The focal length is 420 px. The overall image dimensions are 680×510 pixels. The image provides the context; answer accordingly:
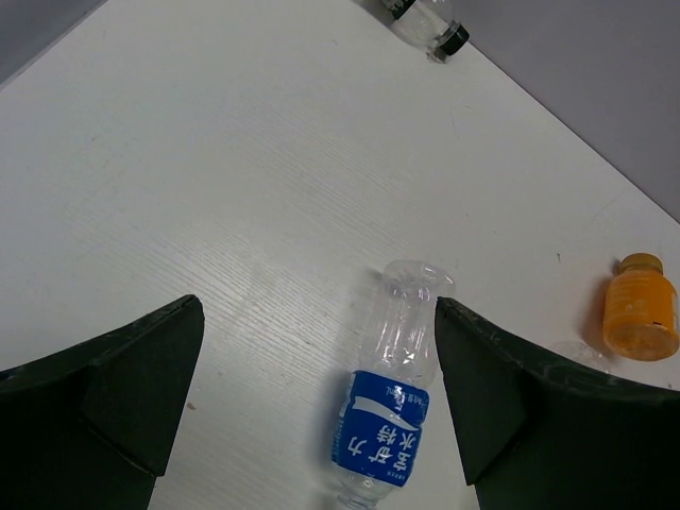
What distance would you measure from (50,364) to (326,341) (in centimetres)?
27.8

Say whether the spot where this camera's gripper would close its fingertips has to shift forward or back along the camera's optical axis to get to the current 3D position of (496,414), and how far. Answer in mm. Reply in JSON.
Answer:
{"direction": "back", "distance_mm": 58}

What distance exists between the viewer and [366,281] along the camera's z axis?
0.38 meters

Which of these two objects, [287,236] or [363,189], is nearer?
[287,236]

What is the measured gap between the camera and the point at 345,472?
0.955 feet

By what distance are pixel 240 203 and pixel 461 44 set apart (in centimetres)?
30.7

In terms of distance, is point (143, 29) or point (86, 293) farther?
point (143, 29)

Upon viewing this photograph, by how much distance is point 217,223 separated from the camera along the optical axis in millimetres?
345

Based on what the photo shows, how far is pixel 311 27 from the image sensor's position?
42.1 centimetres

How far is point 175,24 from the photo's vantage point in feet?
1.22

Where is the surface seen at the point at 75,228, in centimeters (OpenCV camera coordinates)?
(-19.1, -2.2, 30.9)

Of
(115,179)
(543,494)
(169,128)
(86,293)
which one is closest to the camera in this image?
(543,494)

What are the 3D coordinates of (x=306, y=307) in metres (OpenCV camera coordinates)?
(-0.021, 0.041, 0.354)

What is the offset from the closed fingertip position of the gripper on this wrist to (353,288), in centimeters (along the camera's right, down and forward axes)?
(2.4, 0.9, 22.2)

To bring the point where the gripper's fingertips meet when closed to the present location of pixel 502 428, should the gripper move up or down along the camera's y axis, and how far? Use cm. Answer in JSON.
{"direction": "down", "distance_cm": 2.0}

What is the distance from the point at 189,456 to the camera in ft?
0.98

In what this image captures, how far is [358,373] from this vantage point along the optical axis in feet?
1.03

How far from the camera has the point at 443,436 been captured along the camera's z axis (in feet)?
1.21

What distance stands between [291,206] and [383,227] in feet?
0.29

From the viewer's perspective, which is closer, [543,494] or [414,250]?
[543,494]

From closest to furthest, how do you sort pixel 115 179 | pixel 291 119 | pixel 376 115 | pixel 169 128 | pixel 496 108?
1. pixel 115 179
2. pixel 169 128
3. pixel 291 119
4. pixel 376 115
5. pixel 496 108

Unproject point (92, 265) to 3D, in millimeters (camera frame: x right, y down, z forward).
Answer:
(-177, 4, 307)

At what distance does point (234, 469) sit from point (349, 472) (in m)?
0.09

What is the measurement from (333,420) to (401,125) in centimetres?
29.3

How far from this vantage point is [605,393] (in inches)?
2.48

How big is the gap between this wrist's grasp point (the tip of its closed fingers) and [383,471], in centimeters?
19.0

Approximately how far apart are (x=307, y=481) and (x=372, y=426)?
0.264 feet
